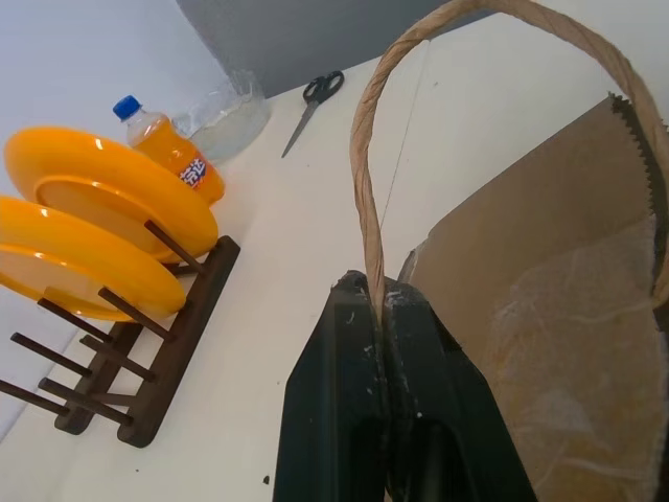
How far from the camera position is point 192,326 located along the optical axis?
0.361 m

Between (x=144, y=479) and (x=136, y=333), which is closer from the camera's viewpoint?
(x=144, y=479)

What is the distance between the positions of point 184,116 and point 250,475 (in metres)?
0.570

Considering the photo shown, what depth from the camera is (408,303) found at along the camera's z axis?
7.6 cm

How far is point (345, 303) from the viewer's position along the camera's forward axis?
7.7 cm

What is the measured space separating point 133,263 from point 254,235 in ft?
0.468

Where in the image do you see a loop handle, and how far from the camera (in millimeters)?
[418, 116], 416 millimeters

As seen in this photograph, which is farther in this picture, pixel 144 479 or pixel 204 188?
pixel 204 188

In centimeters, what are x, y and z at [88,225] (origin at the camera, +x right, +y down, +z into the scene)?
(-17.1, -2.0, 28.5)

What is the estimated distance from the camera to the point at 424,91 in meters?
0.440

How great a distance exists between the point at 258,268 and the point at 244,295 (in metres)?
0.030

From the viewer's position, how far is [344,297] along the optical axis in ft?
0.258

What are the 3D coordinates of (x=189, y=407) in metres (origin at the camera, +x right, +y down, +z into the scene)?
(-0.112, 0.119, 0.319)

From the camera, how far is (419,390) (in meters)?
0.060

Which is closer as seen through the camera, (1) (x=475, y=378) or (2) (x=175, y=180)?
(1) (x=475, y=378)

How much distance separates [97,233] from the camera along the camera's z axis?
28.6cm

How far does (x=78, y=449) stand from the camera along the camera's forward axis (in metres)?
0.357
